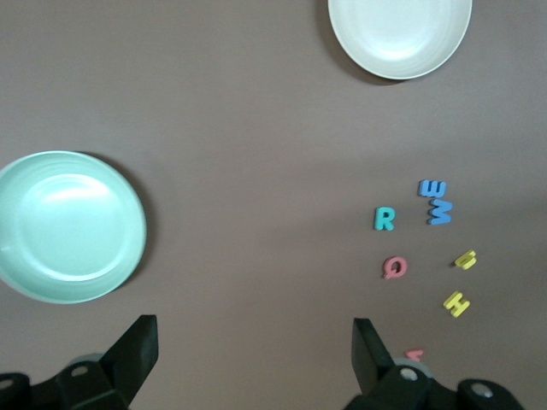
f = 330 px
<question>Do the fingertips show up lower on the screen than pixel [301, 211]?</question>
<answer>yes</answer>
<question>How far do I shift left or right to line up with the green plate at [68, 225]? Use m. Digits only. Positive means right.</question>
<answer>-0.267</answer>
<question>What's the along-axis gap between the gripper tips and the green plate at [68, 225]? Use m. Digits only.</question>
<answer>0.276</answer>
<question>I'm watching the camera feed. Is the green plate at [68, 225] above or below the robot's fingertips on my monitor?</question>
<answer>above</answer>
